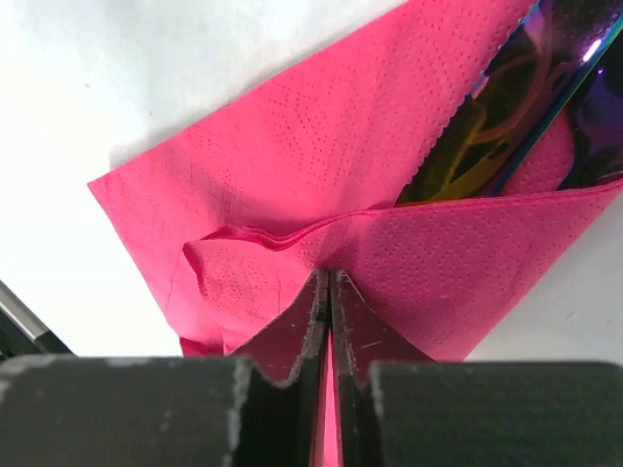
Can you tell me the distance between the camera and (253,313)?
179 millimetres

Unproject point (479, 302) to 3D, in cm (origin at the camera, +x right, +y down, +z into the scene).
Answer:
(4.5, 1.9, 12.1)

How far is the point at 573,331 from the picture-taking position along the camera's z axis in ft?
0.368

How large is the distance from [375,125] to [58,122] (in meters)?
0.171

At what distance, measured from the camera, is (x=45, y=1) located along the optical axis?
0.184 m

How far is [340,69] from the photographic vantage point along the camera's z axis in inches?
4.68

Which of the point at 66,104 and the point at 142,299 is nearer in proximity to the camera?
the point at 66,104

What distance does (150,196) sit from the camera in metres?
0.194

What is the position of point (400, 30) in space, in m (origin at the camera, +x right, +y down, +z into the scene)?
(0.021, -0.048, 0.105)

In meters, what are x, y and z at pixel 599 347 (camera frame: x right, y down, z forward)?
(0.072, 0.029, 0.110)

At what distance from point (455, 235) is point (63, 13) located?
17.3 centimetres

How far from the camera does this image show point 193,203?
7.12 inches

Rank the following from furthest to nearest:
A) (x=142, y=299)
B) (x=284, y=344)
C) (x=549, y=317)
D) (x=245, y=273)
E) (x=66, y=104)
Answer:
1. (x=142, y=299)
2. (x=66, y=104)
3. (x=245, y=273)
4. (x=549, y=317)
5. (x=284, y=344)

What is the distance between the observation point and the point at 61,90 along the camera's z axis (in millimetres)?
205

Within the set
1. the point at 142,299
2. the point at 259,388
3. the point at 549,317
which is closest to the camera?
the point at 259,388

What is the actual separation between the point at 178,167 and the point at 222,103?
0.038 m

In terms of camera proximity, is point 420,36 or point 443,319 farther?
point 443,319

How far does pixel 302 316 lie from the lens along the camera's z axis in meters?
0.102

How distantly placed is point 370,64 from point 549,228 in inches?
2.30

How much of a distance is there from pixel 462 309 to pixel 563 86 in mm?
63

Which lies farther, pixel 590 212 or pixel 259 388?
pixel 590 212

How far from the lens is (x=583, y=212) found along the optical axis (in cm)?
9.6

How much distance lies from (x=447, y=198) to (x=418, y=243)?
0.016m
